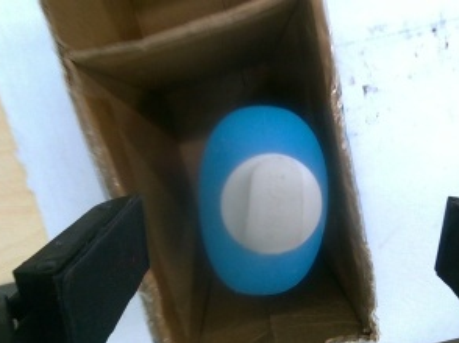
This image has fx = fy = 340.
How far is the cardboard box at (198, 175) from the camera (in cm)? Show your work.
Real size: about 9.9 cm
Endpoints: (110, 192), (345, 148)
Size in the image = sqrt((345 - 110)^2 + (192 - 148)^2) = 239 px
Depth = focal length * real size / size in the image = 340 * 9.9 / 239 = 14.1 cm
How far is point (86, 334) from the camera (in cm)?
6.7
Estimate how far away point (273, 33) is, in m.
0.180
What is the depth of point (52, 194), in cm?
30.7
